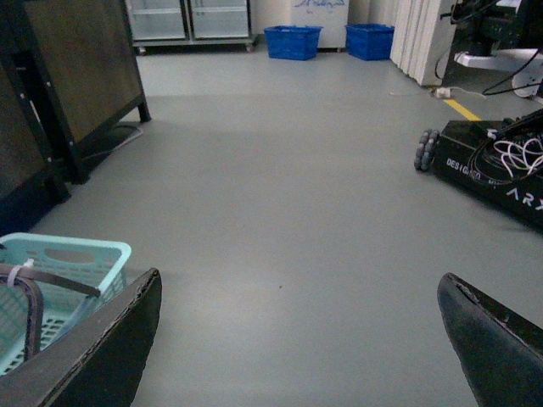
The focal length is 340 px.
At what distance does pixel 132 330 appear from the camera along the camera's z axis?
0.264 ft

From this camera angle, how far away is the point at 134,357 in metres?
0.082

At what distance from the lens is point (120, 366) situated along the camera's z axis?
0.077m

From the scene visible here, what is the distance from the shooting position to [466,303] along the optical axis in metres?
0.086

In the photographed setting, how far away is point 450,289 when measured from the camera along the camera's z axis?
0.093 m

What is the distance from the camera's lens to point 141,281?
0.088 meters

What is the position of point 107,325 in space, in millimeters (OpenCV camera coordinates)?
(-36, 26, 73)

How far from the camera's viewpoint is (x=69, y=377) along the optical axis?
6.1 cm

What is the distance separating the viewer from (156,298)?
0.094m

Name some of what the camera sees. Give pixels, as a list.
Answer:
- basket (109, 256)

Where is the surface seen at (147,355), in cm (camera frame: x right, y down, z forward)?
(-3.3, 4.0, 9.0)
